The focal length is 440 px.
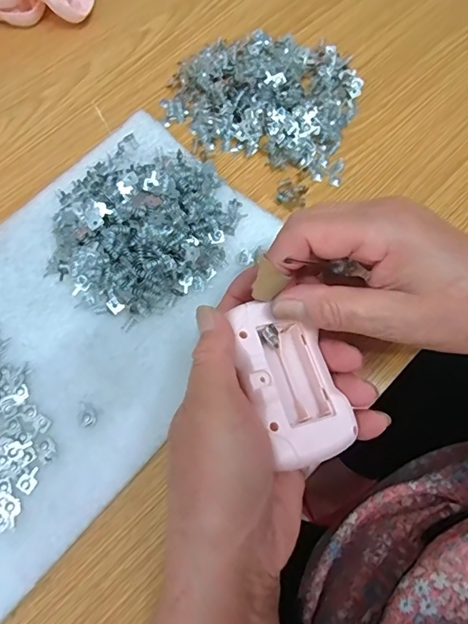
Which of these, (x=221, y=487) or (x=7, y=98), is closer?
(x=221, y=487)

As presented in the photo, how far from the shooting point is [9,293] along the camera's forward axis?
0.293 m

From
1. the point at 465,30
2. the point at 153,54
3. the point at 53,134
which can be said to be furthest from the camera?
the point at 465,30

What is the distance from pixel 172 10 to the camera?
1.252ft

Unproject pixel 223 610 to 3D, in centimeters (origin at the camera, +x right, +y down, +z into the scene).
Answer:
(-0.5, 12.2, 19.4)

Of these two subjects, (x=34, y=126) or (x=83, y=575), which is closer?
(x=83, y=575)

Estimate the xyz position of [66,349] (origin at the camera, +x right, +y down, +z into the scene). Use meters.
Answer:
(-0.109, 0.024, 0.285)

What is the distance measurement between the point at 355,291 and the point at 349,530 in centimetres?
20.7

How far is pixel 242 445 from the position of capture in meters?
0.200

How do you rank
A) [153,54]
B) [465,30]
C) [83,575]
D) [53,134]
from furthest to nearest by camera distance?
[465,30]
[153,54]
[53,134]
[83,575]

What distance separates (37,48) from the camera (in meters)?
0.366

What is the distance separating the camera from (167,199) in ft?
0.946

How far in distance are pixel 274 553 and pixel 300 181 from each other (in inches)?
9.67

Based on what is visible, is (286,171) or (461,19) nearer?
(286,171)

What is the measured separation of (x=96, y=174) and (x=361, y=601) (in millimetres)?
339

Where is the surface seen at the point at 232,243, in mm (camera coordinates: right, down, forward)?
(-1, -49, 309)

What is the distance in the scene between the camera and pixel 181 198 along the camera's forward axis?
29.5cm

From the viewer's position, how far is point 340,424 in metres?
0.227

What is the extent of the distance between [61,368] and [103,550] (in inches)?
4.25

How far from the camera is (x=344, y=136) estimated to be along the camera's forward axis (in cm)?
35.2

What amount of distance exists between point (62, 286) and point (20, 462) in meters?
0.111

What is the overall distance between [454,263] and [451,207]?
0.157 m

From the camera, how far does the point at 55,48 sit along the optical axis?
0.367 metres
